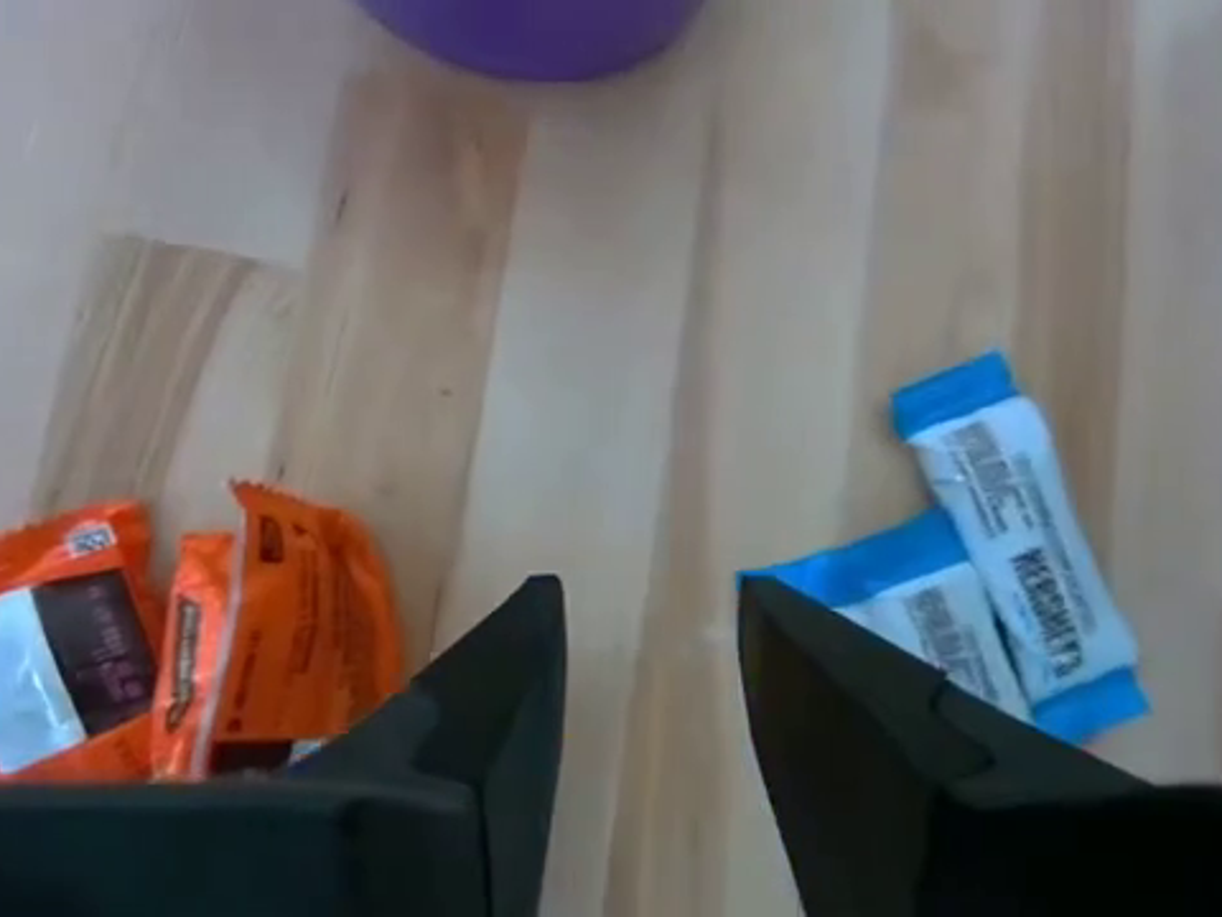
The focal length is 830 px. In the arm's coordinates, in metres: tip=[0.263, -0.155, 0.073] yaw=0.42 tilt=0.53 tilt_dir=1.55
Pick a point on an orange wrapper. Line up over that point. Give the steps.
Orange wrapper: pixel (281, 666)
Going straight down, the gripper lands at: (543, 595)
Error right in the picture: about -0.052 m
Error up in the picture: about -0.012 m
Picture right, in the arm's axes = (cos(yaw), sin(yaw)) = (cos(0.42), sin(0.42)) = (0.913, 0.408)
Picture up, in the arm's axes = (-sin(yaw), cos(yaw)) = (-0.408, 0.913)
Move = error right * picture right + error up * picture up = -0.052 * (0.913, 0.408) + (-0.012) * (-0.408, 0.913) = (-0.043, -0.032) m
Goal = tip + move = (0.263, -0.155) + (-0.043, -0.032) = (0.220, -0.187) m
Distance to move = sqrt((-0.043)^2 + (-0.032)^2) = 0.054 m
Lined up to begin with (within 0.02 m)? 0.054 >= 0.02, so no
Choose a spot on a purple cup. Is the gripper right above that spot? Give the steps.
Purple cup: pixel (525, 39)
Going straight down, the gripper lands at: (543, 595)
Error right in the picture: about -0.009 m
Error up in the picture: about 0.116 m
Picture right, in the arm's axes = (cos(yaw), sin(yaw)) = (cos(0.42), sin(0.42)) = (0.913, 0.408)
Picture up, in the arm's axes = (-sin(yaw), cos(yaw)) = (-0.408, 0.913)
Move = error right * picture right + error up * picture up = -0.009 * (0.913, 0.408) + 0.116 * (-0.408, 0.913) = (-0.056, 0.102) m
Goal = tip + move = (0.263, -0.155) + (-0.056, 0.102) = (0.207, -0.053) m
Distance to move = sqrt((-0.056)^2 + 0.102^2) = 0.116 m
Lined up (within 0.02 m)? 0.116 >= 0.02, so no
